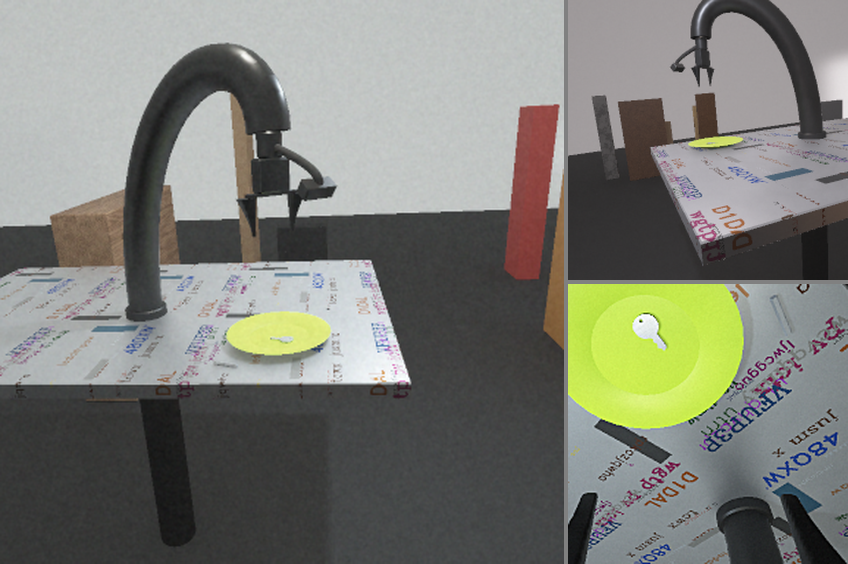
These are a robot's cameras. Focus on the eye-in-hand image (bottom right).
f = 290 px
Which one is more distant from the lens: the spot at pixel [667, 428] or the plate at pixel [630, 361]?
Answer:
the spot at pixel [667, 428]
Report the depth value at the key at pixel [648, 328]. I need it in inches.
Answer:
10.9 inches
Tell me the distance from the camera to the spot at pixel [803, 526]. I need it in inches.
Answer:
4.4 inches
